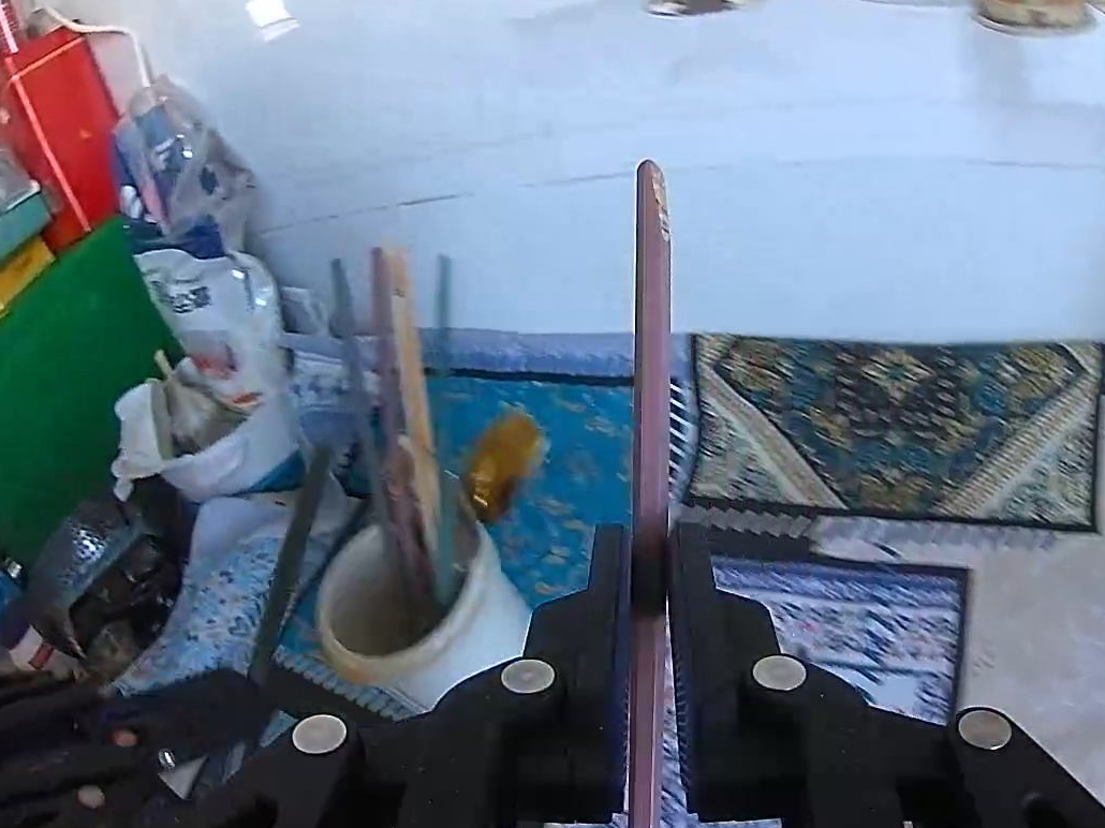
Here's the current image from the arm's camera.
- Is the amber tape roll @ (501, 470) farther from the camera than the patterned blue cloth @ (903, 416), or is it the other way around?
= patterned blue cloth
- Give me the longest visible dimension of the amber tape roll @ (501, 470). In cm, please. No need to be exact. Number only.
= 5
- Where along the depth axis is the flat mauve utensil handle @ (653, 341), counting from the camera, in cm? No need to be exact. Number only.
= 13
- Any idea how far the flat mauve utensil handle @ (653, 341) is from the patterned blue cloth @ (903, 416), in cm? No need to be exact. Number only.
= 27
